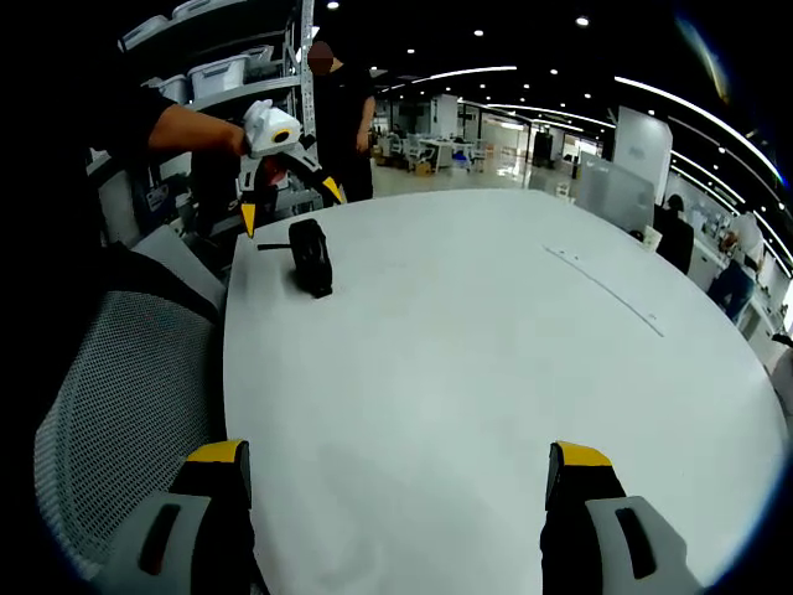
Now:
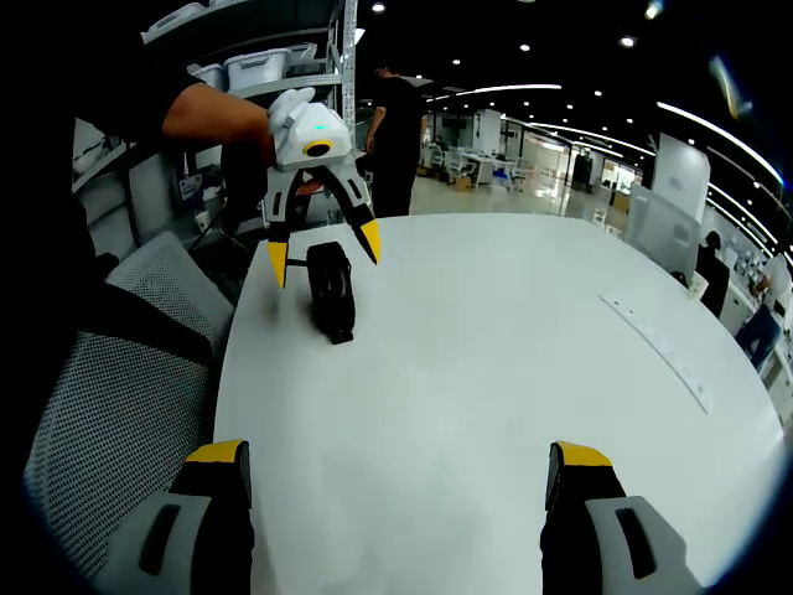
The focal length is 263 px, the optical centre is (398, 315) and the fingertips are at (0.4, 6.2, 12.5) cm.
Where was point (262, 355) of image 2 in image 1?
[254, 327]
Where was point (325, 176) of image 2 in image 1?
[287, 160]
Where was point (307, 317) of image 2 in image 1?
[291, 281]
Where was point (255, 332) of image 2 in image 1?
[246, 302]
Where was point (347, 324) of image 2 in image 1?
[327, 282]
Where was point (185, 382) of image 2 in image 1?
[189, 351]
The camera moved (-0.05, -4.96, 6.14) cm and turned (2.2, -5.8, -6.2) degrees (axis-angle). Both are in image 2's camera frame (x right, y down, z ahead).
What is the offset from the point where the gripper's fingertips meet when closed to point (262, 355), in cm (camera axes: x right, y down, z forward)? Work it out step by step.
Same point in image 1: (254, 327)
Lens distortion: too large to triangulate
Depth by eye ≈ 26.2 cm
Right of the camera ≈ -15.2 cm
Down from the camera ≈ 4.4 cm
From the fingertips = (right, down, depth) - fingertips = (-15.2, 4.4, 26.2) - (0.4, 6.2, 12.5) = (-15.6, -1.8, 13.7) cm
Would closing now pinch that exact spot? no
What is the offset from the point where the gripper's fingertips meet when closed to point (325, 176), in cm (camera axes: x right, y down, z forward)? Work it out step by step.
Same point in image 1: (287, 160)
Lens distortion: too large to triangulate
Depth by eye ≈ 24.9 cm
Right of the camera ≈ -8.0 cm
Down from the camera ≈ -15.1 cm
From the fingertips = (right, down, depth) - fingertips = (-8.0, -15.1, 24.9) - (0.4, 6.2, 12.5) = (-8.4, -21.3, 12.4) cm
Would closing now pinch that exact spot? no
